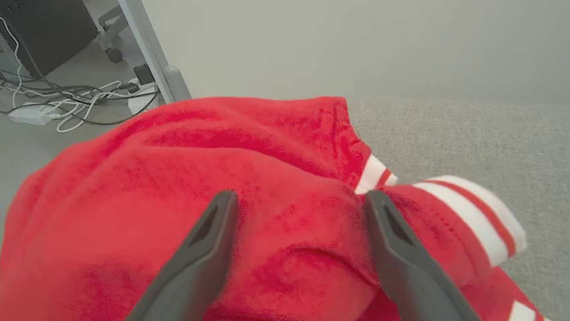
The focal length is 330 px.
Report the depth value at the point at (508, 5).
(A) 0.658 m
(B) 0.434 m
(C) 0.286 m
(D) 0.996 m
(B) 0.434 m
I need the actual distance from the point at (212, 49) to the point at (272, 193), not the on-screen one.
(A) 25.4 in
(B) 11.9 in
(A) 25.4 in
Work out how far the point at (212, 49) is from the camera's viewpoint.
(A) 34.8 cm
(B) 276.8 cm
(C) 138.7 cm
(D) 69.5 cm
(D) 69.5 cm
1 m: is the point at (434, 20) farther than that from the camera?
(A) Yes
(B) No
(B) No
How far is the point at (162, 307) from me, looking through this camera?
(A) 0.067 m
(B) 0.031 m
(A) 0.067 m
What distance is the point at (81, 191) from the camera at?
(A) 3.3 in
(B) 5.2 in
(B) 5.2 in
